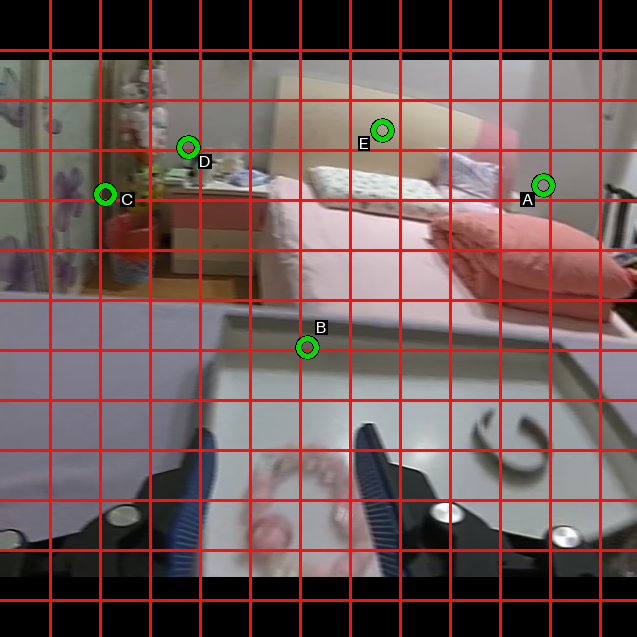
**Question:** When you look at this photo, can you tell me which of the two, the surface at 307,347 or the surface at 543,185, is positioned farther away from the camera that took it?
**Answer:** The surface at 543,185.

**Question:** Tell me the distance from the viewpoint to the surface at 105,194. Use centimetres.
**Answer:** 186 centimeters.

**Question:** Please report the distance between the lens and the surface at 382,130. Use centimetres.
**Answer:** 199 centimeters.

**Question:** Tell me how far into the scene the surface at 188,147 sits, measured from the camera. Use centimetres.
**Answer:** 192 centimeters.

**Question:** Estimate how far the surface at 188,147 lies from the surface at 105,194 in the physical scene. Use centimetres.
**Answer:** 50 centimeters.

